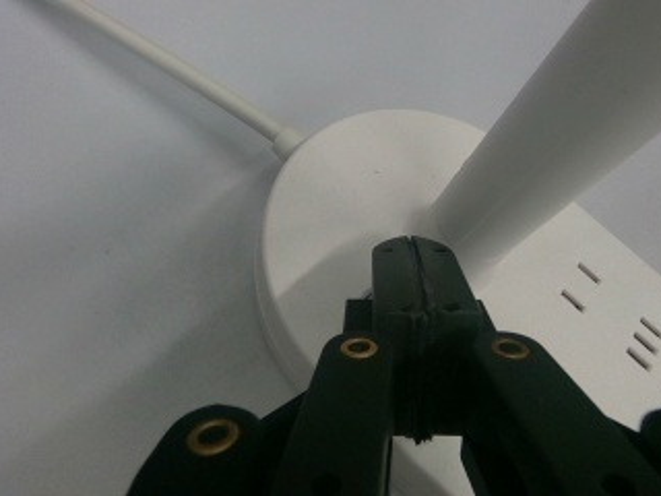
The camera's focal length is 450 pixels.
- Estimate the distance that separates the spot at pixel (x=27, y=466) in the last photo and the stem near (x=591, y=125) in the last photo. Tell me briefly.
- Best guess: 0.138 m.
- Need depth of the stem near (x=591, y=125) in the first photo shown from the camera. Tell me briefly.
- Roughly 0.067 m.
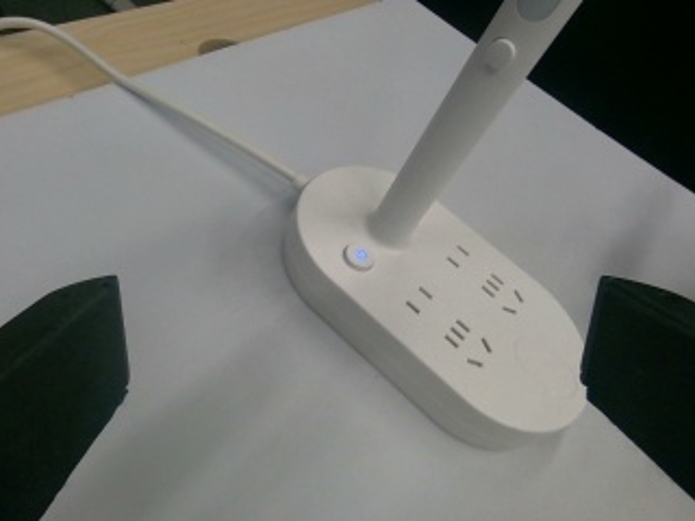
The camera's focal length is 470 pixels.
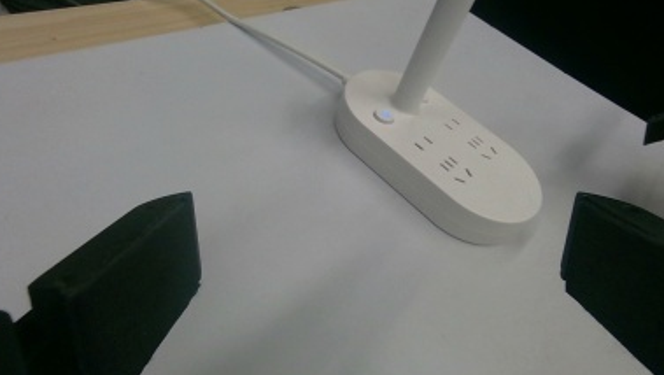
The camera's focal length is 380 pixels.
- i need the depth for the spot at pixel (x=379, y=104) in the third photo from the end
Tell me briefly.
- Around 0.186 m.
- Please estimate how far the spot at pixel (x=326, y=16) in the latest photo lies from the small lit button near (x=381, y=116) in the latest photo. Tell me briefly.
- My estimate is 0.217 m.
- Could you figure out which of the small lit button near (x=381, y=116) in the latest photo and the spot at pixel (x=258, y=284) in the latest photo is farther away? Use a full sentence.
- The small lit button near (x=381, y=116) in the latest photo is further away.
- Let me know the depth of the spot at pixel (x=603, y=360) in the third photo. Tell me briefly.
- About 0.238 m.
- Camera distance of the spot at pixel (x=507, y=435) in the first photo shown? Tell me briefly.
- Roughly 0.058 m.
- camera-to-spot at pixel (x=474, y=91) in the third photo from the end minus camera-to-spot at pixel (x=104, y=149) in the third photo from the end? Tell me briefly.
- 0.052 m behind.
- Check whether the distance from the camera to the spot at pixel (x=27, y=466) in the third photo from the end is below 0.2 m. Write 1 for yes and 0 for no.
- 1
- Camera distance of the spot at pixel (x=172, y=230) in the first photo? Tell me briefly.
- It's 0.142 m away.
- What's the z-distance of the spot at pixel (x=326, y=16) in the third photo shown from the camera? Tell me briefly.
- About 0.441 m from the camera.
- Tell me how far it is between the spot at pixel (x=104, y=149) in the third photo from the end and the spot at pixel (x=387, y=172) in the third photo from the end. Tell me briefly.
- It comes to 0.091 m.
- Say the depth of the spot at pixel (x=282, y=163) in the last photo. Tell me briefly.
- Approximately 0.278 m.
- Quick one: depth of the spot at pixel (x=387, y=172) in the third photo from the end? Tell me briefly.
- About 0.131 m.
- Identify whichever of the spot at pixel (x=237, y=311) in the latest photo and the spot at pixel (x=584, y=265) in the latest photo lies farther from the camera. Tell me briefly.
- It's the spot at pixel (x=237, y=311) in the latest photo.
